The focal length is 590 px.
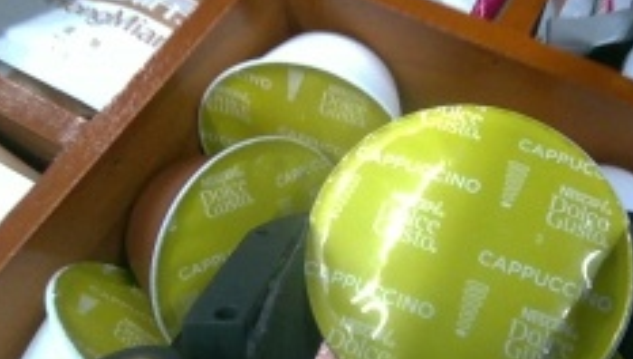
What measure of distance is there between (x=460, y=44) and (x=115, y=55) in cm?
8.5

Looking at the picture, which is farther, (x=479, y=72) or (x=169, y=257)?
(x=479, y=72)

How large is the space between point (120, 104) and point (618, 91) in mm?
107

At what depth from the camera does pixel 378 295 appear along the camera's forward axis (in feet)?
0.26

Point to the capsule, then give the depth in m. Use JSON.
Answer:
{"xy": [468, 265], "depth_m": 0.078}

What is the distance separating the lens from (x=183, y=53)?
5.50 inches

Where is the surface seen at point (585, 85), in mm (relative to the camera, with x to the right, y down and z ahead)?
(59, -21, 123)

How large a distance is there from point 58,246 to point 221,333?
72 mm

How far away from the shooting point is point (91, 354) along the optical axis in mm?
107

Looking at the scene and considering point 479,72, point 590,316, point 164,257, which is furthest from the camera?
point 479,72

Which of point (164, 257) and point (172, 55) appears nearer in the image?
point (164, 257)

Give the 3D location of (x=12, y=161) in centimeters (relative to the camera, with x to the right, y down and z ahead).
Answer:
(-7.0, -0.4, 15.1)

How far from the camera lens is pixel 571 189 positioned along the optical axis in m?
0.08

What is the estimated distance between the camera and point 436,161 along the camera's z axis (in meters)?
0.08

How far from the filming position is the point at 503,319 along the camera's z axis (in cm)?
7.6

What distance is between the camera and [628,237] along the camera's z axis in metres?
0.08

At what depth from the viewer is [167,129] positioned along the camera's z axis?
14.1 centimetres
